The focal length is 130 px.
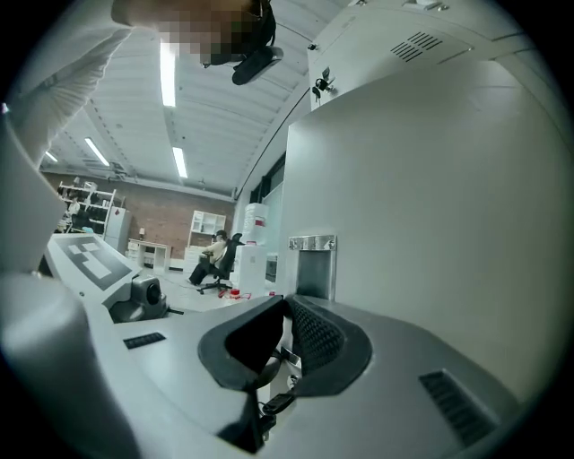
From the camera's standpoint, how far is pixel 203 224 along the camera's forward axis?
3.92m

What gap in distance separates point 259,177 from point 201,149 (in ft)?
5.05

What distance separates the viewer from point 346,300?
94mm

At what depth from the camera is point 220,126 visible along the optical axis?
1999 mm

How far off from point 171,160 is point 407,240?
4.38 m

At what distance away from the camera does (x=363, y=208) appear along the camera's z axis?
97mm

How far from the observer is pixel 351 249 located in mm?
98

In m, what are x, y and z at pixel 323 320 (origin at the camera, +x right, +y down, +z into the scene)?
(0.020, 0.052, 0.066)

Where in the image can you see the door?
[430,224]

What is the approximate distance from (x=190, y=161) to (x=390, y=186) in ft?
13.63

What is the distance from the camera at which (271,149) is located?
7.536 ft

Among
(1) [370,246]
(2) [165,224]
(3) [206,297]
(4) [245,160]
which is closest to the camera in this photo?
(1) [370,246]

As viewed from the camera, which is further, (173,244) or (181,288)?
(173,244)

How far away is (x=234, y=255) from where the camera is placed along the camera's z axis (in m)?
2.26

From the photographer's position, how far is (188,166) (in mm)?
3046

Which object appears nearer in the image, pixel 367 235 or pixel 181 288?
pixel 367 235

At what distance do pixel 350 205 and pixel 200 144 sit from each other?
11.397 feet

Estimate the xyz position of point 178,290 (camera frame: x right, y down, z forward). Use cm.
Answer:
(-204.0, 116.0, 201.7)
